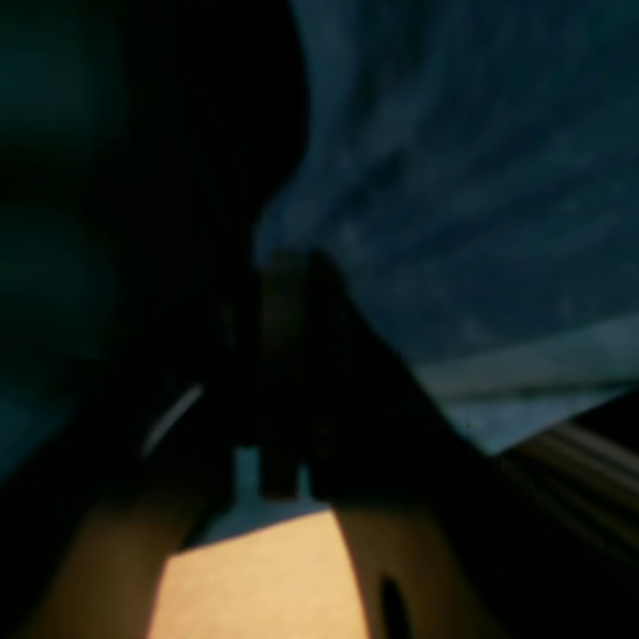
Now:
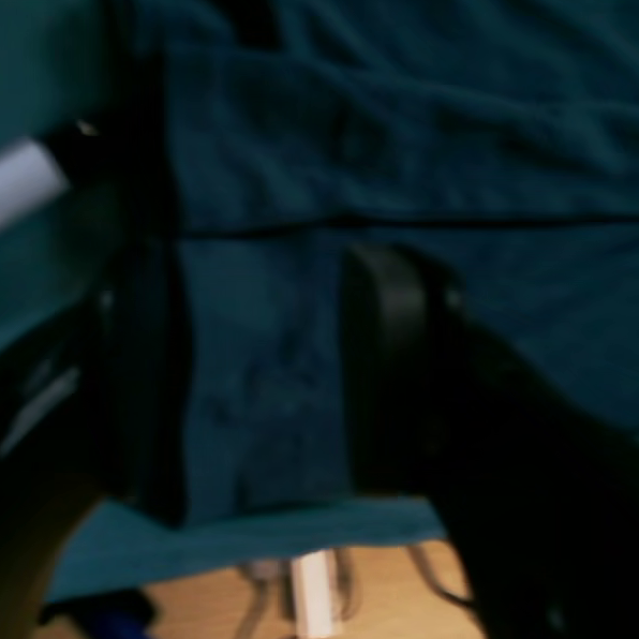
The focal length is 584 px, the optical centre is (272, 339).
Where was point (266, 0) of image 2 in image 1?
out of view
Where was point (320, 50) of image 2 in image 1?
out of view
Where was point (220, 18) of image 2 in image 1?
out of view
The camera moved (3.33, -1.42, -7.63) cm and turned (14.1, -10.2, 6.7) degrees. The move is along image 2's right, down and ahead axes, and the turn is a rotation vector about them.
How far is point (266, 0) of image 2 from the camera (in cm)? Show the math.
Same point in image 1: out of view, so can't triangulate
Depth by eye ≈ 19.3 cm
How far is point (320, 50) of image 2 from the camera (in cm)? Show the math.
Same point in image 1: out of view, so can't triangulate
Depth by eye ≈ 19.9 cm
